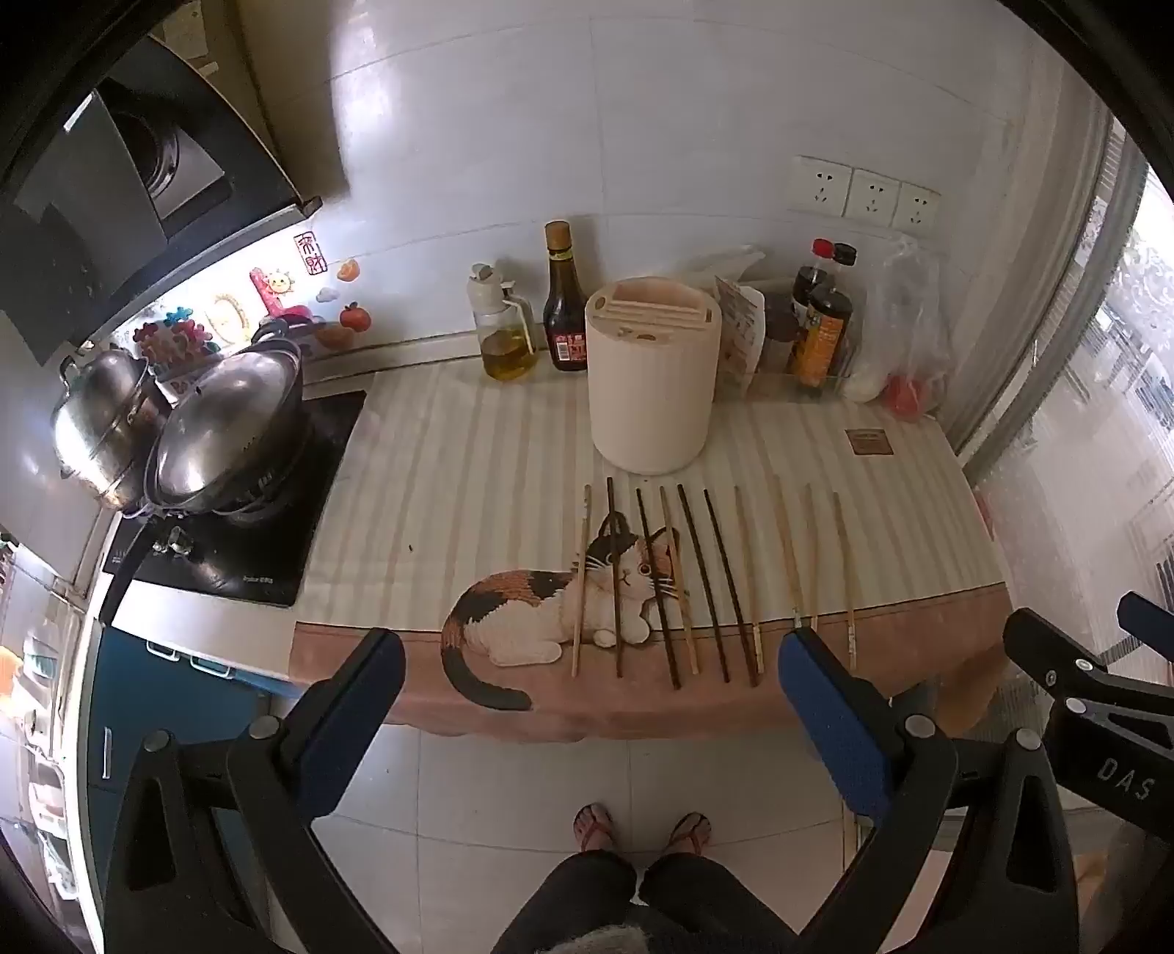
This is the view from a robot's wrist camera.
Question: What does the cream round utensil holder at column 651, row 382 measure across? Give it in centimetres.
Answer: To fit around the cream round utensil holder at column 651, row 382, the fingers should spread 14.5 cm.

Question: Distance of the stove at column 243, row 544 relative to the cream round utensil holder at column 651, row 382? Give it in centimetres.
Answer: The 3D distance between the cream round utensil holder at column 651, row 382 and the stove at column 243, row 544 comes to 66.2 cm.

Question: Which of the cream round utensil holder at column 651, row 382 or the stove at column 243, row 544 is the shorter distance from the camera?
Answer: Comparing the cream round utensil holder at column 651, row 382 and the stove at column 243, row 544, the smaller distance from the camera belongs to the cream round utensil holder.

